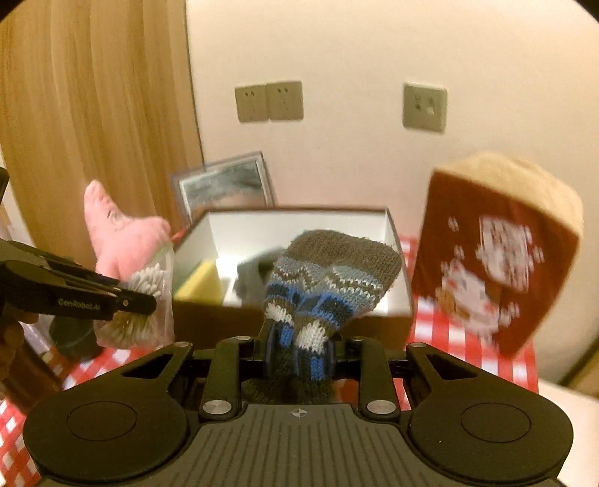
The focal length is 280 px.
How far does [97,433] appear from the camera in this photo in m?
0.038

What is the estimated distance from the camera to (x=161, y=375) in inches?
2.58

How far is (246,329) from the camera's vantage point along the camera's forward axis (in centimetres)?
32.3

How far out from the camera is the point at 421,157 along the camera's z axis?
0.502 m

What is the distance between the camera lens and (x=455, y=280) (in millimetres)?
370

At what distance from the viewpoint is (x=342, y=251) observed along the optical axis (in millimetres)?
138

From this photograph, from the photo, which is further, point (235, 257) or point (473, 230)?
point (235, 257)

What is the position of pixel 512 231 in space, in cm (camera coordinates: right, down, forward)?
(25.9, -3.3, 26.8)

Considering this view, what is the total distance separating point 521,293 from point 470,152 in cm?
31.1

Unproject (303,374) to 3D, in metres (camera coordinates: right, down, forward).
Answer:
(0.001, 0.046, 0.105)

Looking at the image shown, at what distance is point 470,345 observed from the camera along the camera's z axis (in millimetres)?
355

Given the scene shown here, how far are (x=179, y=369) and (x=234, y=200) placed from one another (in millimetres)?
580

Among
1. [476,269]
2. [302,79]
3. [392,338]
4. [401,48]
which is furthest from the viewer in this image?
[302,79]

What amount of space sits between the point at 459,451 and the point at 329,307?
84 mm

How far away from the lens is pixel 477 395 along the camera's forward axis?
2.13 inches

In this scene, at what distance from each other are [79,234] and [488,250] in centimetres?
69.3

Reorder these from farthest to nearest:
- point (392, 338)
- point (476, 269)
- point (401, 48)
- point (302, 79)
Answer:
1. point (302, 79)
2. point (401, 48)
3. point (476, 269)
4. point (392, 338)

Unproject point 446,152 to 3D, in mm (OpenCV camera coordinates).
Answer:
(292, -211, 473)

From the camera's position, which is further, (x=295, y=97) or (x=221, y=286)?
(x=295, y=97)

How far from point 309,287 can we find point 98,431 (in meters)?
0.105

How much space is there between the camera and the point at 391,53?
1.331 ft

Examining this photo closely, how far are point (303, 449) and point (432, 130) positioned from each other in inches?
22.32

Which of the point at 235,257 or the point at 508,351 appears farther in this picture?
the point at 235,257
